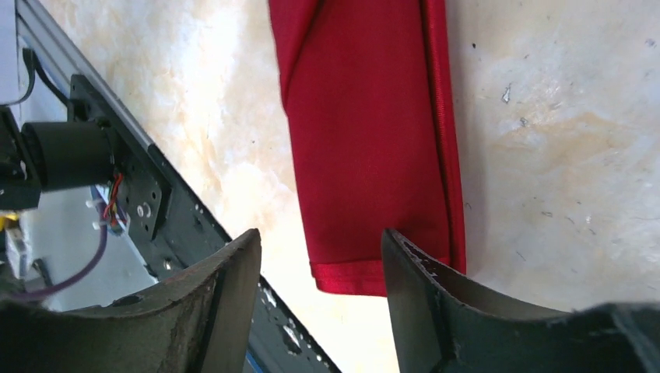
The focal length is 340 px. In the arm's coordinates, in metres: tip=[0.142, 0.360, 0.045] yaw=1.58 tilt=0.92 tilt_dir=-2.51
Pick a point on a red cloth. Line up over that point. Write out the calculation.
Red cloth: pixel (363, 58)
Spot straight below the gripper: (345, 225)
Error right in the picture ≈ 0.008 m
Error up in the picture ≈ 0.077 m
Picture right, in the arm's axes = (cos(yaw), sin(yaw)) = (cos(1.58), sin(1.58)) = (-0.009, 1.000)
Picture up, in the arm's axes = (-sin(yaw), cos(yaw)) = (-1.000, -0.009)
Move = error right · picture right + error up · picture up = 0.008 · (-0.009, 1.000) + 0.077 · (-1.000, -0.009) = (-0.077, 0.007) m
Target = tip + move = (0.142, 0.360) + (-0.077, 0.007) = (0.065, 0.367) m
Length of the move = √((-0.077)² + 0.007²) = 0.077 m
Lined up to begin with (within 0.02 m)? 0.077 ≥ 0.02, so no
